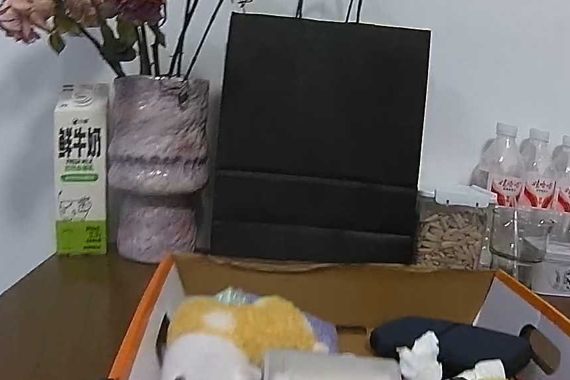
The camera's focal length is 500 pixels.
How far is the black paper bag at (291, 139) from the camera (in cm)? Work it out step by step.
Physical size ~ 25.6 cm
Opposite edges: (217, 133), (420, 152)
Size in the image = sqrt((420 - 217)**2 + (152 - 133)**2) = 204 px
Distance = focal length * physical size / size in the image = 500 * 25.6 / 204 = 62.7 cm
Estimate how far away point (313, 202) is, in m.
0.62
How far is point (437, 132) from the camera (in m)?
0.71
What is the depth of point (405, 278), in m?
0.48
